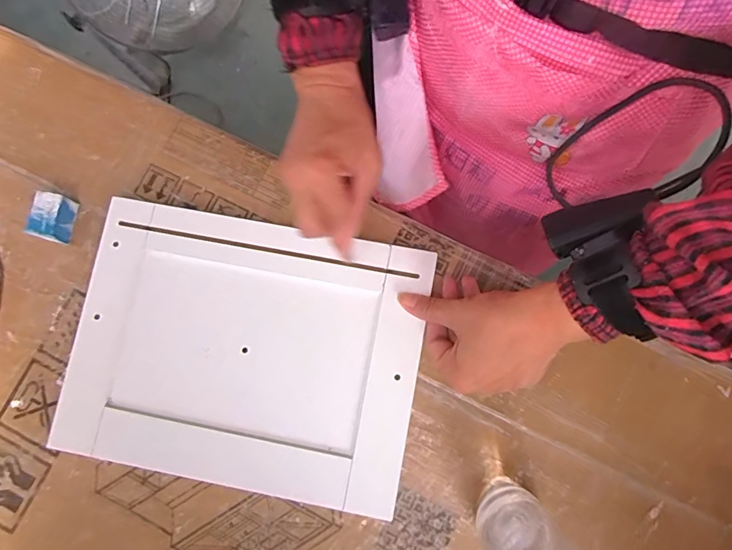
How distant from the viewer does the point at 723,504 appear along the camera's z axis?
36.4 centimetres

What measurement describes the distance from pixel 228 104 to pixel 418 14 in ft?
3.63

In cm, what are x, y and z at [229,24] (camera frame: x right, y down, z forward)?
(-37.7, -69.3, 129.9)

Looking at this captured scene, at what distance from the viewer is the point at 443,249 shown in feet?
1.34

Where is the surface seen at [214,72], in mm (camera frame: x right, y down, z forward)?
(-432, -576, 1340)

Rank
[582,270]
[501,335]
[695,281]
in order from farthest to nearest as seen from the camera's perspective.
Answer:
[501,335] > [582,270] > [695,281]

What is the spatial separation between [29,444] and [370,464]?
286 mm

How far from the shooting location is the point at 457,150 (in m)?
0.45

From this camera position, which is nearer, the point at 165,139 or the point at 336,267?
the point at 336,267

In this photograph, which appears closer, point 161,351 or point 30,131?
point 161,351

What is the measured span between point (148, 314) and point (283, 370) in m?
0.12

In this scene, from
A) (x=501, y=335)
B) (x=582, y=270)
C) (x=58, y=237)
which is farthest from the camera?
(x=58, y=237)

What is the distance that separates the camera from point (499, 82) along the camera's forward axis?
0.33 meters

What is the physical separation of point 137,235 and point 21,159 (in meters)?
0.15

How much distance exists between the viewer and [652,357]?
384 millimetres

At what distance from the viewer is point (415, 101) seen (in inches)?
15.79

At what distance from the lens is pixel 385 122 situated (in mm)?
411

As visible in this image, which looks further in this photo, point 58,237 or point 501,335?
point 58,237

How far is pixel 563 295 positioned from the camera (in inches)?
11.51

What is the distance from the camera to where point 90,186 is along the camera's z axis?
43.2cm

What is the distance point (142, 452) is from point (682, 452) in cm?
43.6

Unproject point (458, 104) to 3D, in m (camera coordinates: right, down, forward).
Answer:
(0.076, -0.140, 0.386)

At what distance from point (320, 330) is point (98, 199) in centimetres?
23.9
